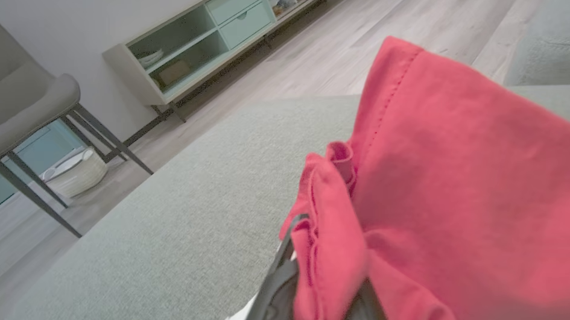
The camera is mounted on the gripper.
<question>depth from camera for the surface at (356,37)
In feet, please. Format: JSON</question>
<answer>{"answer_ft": 5.7}</answer>
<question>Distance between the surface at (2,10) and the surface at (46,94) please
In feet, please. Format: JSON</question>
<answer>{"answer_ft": 2.4}</answer>
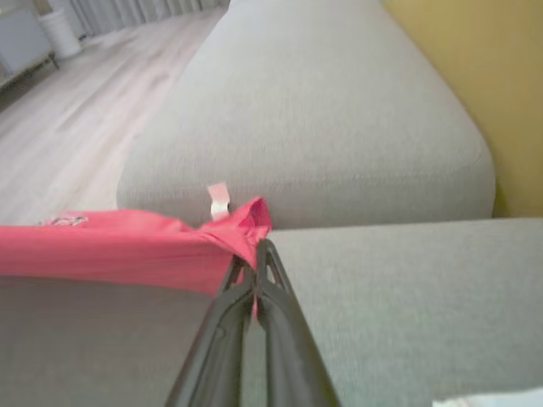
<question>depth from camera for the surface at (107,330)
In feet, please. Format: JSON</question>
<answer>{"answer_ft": 0.7}</answer>
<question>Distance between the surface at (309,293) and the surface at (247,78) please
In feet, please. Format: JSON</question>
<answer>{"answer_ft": 1.5}</answer>
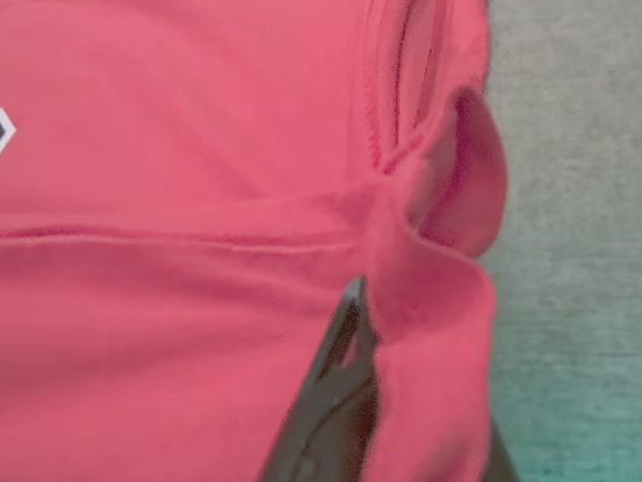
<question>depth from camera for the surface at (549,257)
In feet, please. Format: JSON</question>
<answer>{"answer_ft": 0.4}</answer>
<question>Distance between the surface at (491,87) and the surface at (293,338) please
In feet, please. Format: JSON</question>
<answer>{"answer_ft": 0.3}</answer>
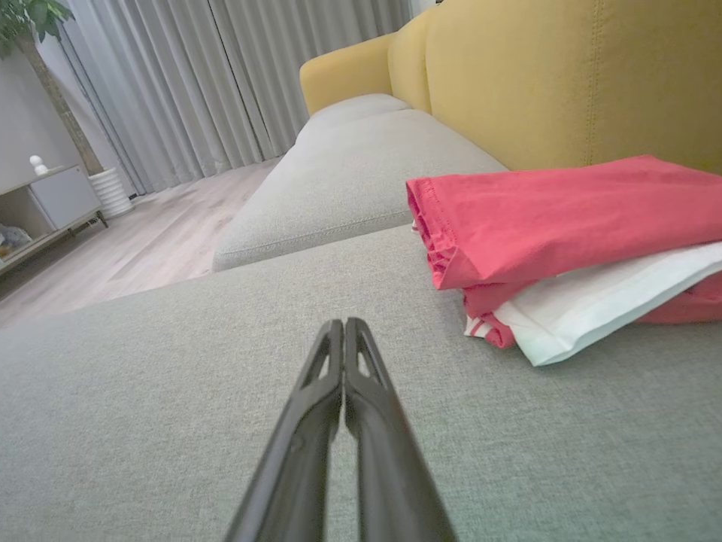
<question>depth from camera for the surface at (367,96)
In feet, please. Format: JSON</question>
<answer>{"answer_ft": 7.9}</answer>
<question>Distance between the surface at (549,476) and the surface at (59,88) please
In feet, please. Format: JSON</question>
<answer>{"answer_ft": 12.9}</answer>
